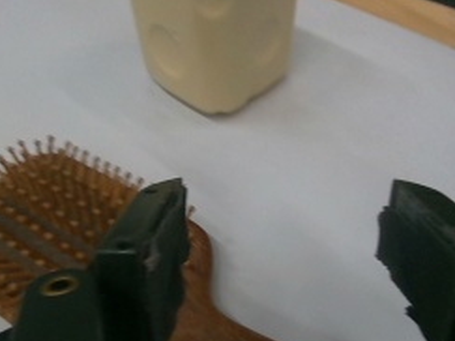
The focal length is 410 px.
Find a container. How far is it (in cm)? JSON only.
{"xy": [214, 10], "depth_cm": 20.5}
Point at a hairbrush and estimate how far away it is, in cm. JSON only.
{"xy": [51, 195], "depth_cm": 19.4}
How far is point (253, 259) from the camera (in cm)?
20.5
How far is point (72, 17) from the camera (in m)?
0.345
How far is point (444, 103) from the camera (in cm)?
27.6
